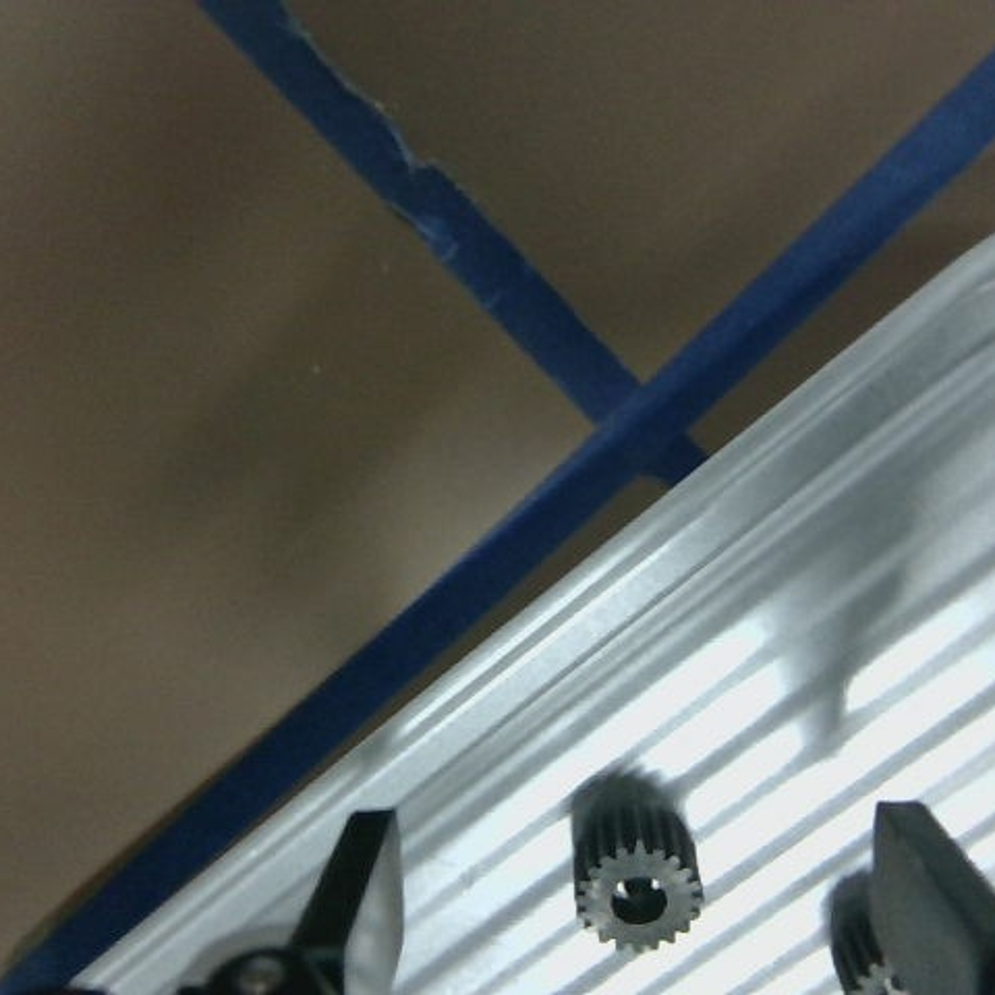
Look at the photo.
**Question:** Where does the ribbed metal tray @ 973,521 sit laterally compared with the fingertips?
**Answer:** 5.4cm right

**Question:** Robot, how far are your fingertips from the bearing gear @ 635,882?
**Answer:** 0.7cm

